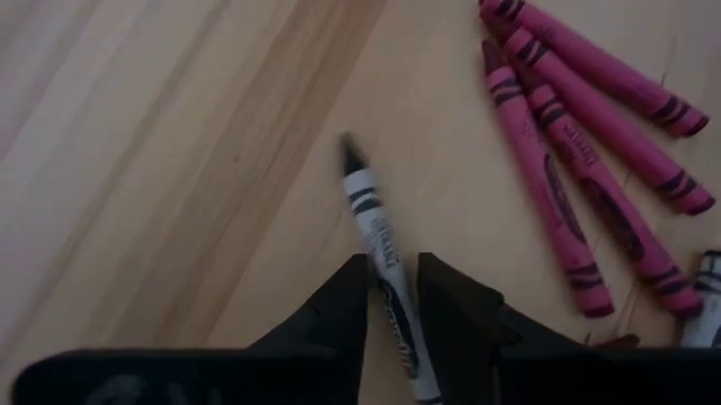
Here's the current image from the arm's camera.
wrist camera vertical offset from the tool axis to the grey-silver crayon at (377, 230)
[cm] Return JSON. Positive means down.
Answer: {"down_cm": -1.4}
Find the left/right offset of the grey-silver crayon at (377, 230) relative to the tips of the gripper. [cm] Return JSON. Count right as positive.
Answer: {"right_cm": -0.6}
